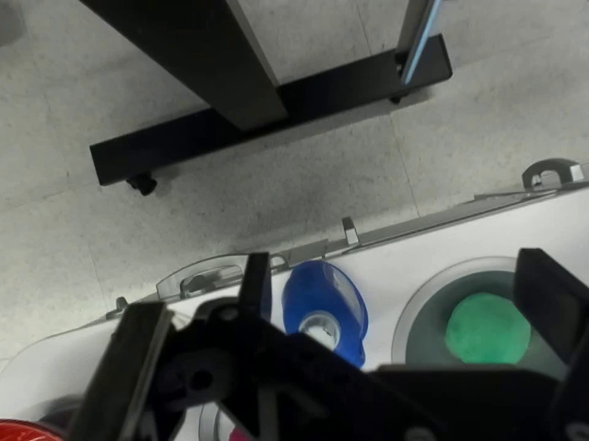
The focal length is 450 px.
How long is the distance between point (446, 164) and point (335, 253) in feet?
1.73

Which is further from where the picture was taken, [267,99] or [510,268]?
[267,99]

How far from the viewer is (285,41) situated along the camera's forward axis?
85.2 centimetres

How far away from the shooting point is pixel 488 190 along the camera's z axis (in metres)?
0.82

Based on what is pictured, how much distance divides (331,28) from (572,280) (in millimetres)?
808

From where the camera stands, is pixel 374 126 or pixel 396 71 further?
pixel 374 126

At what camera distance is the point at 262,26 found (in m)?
0.86

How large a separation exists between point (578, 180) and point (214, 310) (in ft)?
1.22

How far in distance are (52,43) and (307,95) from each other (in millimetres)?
520

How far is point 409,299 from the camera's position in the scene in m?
0.36

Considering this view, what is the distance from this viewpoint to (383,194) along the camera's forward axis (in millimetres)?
841

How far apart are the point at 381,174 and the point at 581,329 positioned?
2.403 ft

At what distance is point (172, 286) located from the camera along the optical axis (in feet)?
1.61

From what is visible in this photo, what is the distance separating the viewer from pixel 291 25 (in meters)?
0.85

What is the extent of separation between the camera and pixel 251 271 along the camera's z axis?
0.457 feet

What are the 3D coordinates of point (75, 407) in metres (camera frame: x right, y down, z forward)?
(-0.187, 0.160, 0.395)

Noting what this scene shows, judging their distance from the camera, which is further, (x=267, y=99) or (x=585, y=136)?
(x=585, y=136)

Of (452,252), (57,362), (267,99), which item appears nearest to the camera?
(452,252)

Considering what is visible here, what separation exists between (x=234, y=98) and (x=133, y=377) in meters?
0.47

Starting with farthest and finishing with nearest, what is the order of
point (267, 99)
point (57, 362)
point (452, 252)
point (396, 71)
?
point (396, 71) → point (267, 99) → point (57, 362) → point (452, 252)

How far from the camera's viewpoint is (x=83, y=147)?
0.89 metres

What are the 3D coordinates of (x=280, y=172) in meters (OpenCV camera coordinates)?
(-0.027, -0.091, 0.856)

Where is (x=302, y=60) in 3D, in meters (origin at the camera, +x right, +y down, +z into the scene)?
(0.015, -0.302, 0.849)
